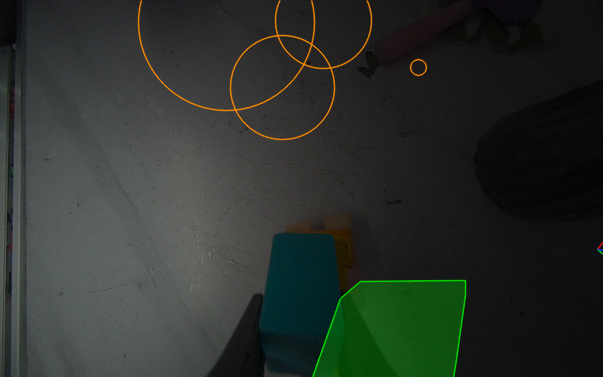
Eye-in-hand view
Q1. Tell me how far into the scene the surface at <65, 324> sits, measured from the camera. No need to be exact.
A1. 22 cm

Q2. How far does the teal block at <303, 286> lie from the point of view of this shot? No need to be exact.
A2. 8 cm

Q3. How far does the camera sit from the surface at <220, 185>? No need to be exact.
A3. 24 cm

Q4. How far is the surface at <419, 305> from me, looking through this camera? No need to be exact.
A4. 21 cm

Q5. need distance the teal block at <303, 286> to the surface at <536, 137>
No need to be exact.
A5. 22 cm

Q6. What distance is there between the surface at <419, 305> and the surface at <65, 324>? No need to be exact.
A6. 36 cm

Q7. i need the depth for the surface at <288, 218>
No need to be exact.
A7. 23 cm

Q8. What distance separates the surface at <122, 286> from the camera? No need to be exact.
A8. 23 cm

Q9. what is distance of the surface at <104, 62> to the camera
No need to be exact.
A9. 27 cm

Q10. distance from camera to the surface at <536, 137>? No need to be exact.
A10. 17 cm

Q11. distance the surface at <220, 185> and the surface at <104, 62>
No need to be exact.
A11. 22 cm

